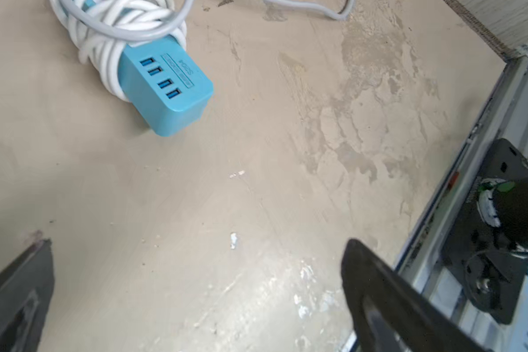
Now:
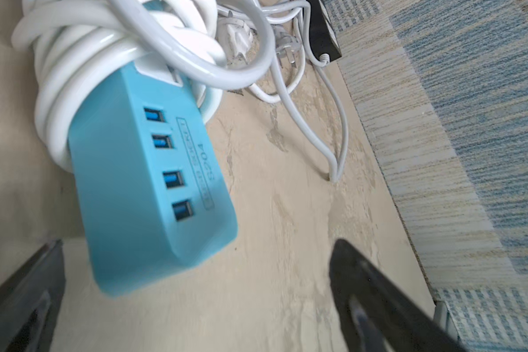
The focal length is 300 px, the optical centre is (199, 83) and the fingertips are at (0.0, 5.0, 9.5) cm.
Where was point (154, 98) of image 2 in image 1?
[144, 54]
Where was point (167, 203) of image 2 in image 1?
[163, 94]
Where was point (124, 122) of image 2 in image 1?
[135, 72]
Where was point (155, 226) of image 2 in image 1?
[160, 103]
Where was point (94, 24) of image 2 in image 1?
[102, 41]
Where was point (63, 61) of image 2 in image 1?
[101, 61]
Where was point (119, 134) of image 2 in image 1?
[134, 77]
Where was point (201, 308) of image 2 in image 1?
[236, 134]
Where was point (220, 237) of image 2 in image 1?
[202, 95]
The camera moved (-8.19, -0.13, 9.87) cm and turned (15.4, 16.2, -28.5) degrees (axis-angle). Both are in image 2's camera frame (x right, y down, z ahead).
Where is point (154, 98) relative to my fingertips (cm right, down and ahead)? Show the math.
Match in image 1: (144, 54)
Lens distortion: small
Without the rotation = (144, 54) rotated by (-15.4, -16.2, 28.5) degrees = (55, 86)
Shift in x = 55 - 154 = -99 px
Pixels from centre = 55 - 199 = -144 px
Depth = (focal length * move right - pixels from centre * move ahead) / shift = (300 * (-8.19) - (-144) * 9.87) / (-99) = (-2457 - (-1421.28)) / (-99) = -1035.72 / (-99) = 10.5 cm
Right of the camera = (x - centre x) * depth / focal length = (154 - 199) * 10.5 / 300 = -1.6 cm
Down from the camera = (y - centre y) * depth / focal length = (98 - 83) * 10.5 / 300 = 0.5 cm
Offset = (right, down, depth) - fingertips = (-1.6, 0.5, 10.5) - (0.0, 5.0, 9.5) = (-1.6, -4.5, 1.0) cm
If I closed now, would that point be between the fingertips? no
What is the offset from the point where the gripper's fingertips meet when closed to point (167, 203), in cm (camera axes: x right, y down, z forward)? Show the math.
Match in image 1: (163, 94)
Lens distortion: small
Without the rotation = (163, 94) rotated by (-15.4, -16.2, 28.5) degrees = (49, 135)
Shift in x = 49 - 167 = -118 px
Pixels from centre = 49 - 199 = -150 px
Depth = (focal length * move right - pixels from centre * move ahead) / shift = (300 * (-8.19) - (-150) * 9.87) / (-118) = (-2457 - (-1480.5)) / (-118) = -976.5 / (-118) = 8.3 cm
Right of the camera ≈ -0.9 cm
Down from the camera ≈ 3.1 cm
Offset = (right, down, depth) - fingertips = (-0.9, 3.1, 8.3) - (0.0, 5.0, 9.5) = (-0.9, -1.9, -1.2) cm
If I closed now, would that point be between the fingertips? no
